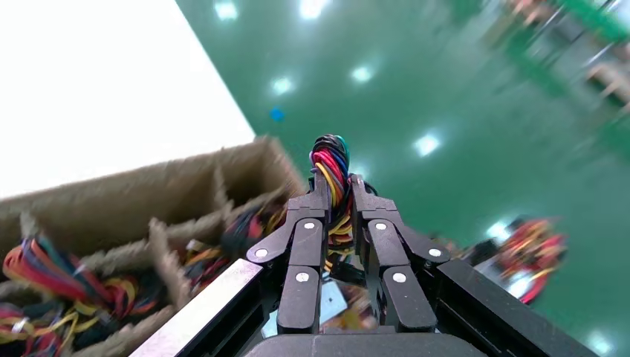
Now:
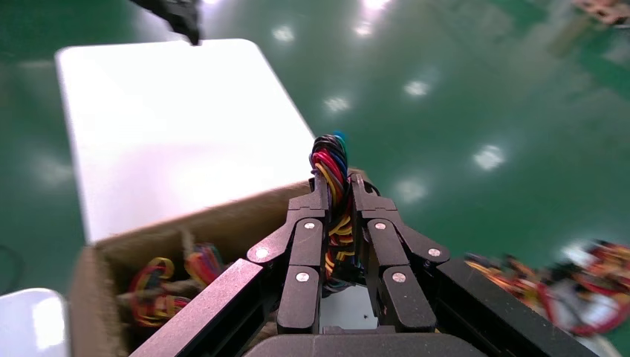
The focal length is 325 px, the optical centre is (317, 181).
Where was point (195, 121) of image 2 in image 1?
[92, 90]
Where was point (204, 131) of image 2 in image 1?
[104, 102]
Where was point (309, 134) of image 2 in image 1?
[237, 109]
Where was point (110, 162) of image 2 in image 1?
out of view
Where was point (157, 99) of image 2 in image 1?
[41, 60]
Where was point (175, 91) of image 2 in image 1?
[68, 53]
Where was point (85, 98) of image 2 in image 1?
out of view
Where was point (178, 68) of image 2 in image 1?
[74, 27]
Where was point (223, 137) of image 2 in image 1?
[128, 110]
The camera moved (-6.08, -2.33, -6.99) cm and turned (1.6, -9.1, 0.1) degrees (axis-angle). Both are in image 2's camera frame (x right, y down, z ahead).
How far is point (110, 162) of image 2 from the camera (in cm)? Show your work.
Match in image 1: out of view, so can't triangulate
Depth by eye: about 76.6 cm
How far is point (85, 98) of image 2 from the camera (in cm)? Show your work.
Match in image 1: out of view, so can't triangulate
Depth by eye: about 85.1 cm
